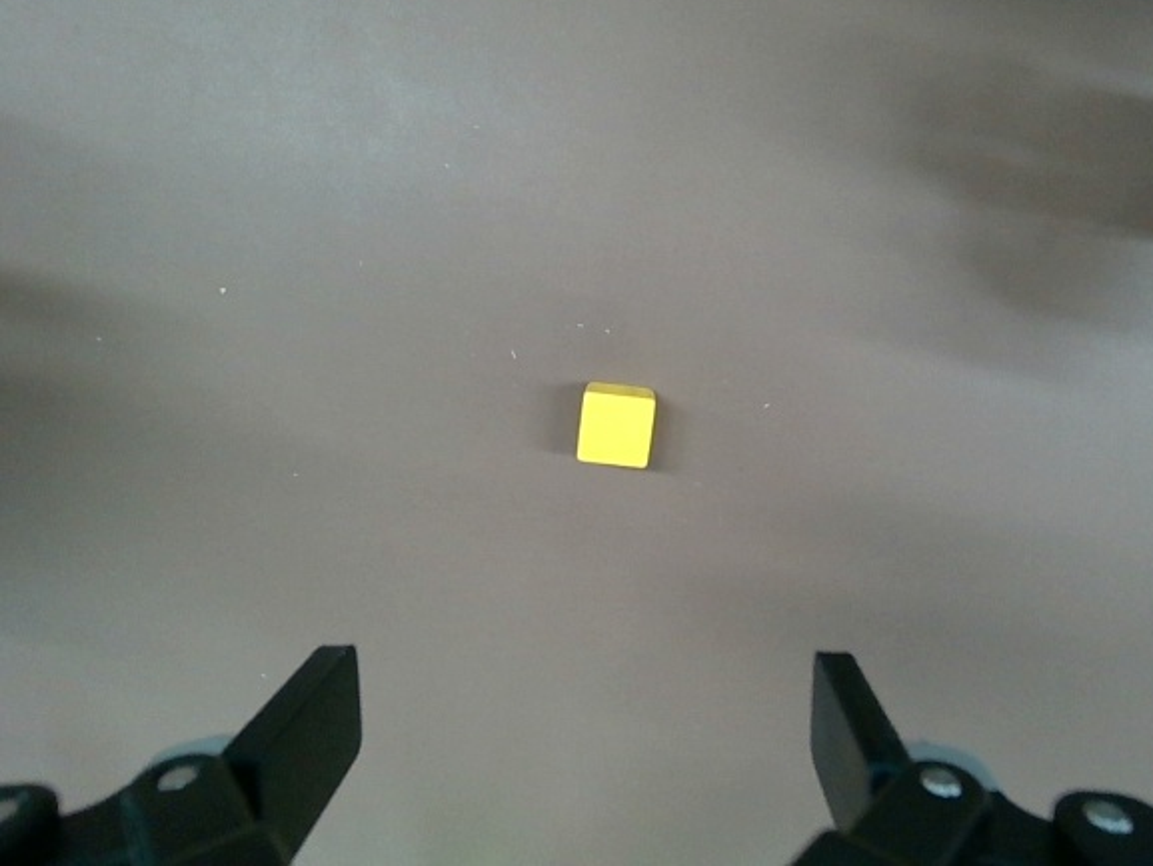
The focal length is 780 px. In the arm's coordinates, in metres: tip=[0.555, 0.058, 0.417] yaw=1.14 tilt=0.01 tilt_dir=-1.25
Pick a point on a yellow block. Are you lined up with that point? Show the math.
Yellow block: pixel (614, 437)
Going straight down, the gripper lands at: (628, 408)
Offset right in the picture ≈ -0.010 m
Offset up in the picture ≈ -0.019 m
Picture right, in the arm's axes = (cos(yaw), sin(yaw)) = (cos(1.14), sin(1.14)) = (0.418, 0.909)
Picture up, in the arm's axes = (-sin(yaw), cos(yaw)) = (-0.909, 0.418)
Move = offset right × picture right + offset up × picture up = -0.010 × (0.418, 0.909) + (-0.019) × (-0.909, 0.418) = (0.013, -0.017) m
Goal = tip + move = (0.555, 0.058) + (0.013, -0.017) = (0.568, 0.041) m
Distance to move = √(0.013² + (-0.017)²) = 0.021 m
Lined up (within 0.02 m)? 0.021 ≥ 0.02, so no
